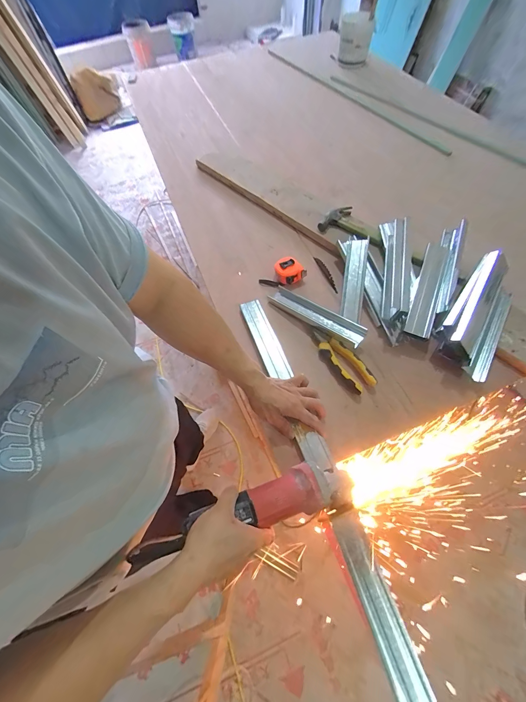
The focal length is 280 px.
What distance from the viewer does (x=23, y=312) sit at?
0.572 feet

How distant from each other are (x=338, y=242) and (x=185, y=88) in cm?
113.2

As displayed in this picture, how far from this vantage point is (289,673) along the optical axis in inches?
34.92

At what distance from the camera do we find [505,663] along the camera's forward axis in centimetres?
86.9

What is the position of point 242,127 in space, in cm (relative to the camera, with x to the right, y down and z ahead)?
(-8.0, -88.5, 110.8)

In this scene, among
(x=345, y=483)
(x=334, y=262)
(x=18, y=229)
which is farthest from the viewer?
(x=334, y=262)

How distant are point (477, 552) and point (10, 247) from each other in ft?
4.805

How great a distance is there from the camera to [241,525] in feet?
1.245

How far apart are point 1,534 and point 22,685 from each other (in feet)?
0.574

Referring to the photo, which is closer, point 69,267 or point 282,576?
point 69,267

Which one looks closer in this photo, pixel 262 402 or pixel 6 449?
pixel 6 449

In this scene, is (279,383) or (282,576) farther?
(282,576)

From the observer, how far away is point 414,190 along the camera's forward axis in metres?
0.911

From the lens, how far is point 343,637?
0.907 m

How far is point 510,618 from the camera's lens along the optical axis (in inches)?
36.26

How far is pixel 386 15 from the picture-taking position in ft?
5.791

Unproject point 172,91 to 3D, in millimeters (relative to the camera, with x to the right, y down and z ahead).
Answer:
(-395, -1132, 1224)

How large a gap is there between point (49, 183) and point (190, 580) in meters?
0.388

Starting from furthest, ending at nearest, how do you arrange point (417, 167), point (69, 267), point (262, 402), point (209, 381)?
1. point (209, 381)
2. point (417, 167)
3. point (262, 402)
4. point (69, 267)

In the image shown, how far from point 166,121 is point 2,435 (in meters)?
1.381

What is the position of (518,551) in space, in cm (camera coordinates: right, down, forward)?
(93.1, 72.9, 102.1)

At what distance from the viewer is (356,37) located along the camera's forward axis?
116.6cm

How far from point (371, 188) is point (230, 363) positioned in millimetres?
917
